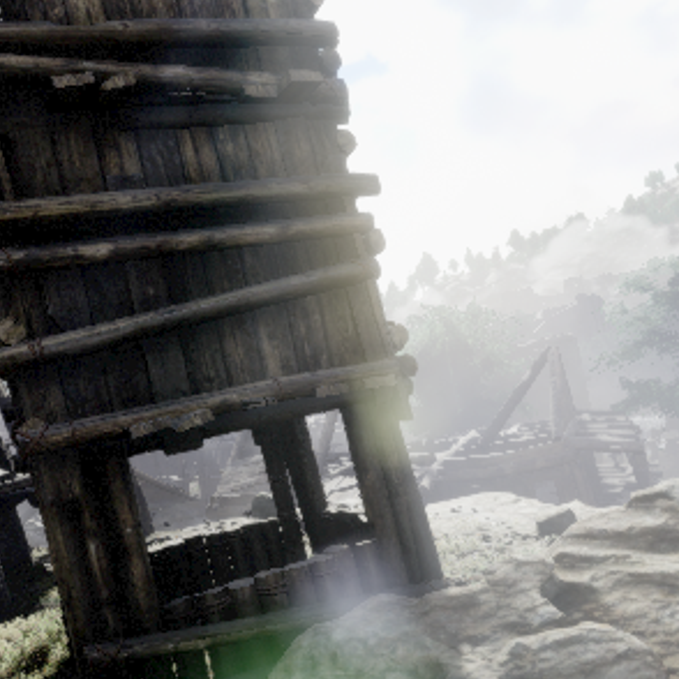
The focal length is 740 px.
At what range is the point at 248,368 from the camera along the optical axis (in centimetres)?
740

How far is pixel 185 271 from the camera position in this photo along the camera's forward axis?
7.35 meters

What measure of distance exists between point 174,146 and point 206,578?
228 inches

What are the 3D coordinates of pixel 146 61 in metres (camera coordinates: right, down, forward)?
(-1.74, -2.43, 7.61)

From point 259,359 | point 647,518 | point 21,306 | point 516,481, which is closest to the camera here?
point 647,518

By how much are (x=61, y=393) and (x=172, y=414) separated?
37.3 inches

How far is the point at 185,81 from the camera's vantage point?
7507mm

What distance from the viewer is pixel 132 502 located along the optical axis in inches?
267

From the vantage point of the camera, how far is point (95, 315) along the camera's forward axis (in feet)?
22.8

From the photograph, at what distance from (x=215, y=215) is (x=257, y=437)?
4078 mm

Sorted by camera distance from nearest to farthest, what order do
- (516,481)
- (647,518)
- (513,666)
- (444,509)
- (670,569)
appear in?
(513,666), (670,569), (647,518), (444,509), (516,481)

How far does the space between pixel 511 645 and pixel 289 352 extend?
12.3 ft

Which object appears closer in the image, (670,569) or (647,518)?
(670,569)

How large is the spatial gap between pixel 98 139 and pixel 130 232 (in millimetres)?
842

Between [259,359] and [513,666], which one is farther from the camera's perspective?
[259,359]

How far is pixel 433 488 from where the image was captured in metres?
24.3

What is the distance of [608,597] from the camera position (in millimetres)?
5318

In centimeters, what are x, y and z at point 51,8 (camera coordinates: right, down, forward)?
(-247, -275, 736)

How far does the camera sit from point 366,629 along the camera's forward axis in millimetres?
5766

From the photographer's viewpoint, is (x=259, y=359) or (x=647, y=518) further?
(x=259, y=359)

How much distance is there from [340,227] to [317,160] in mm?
744

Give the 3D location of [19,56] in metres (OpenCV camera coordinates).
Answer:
(-2.64, -2.24, 6.99)

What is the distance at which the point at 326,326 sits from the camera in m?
7.81
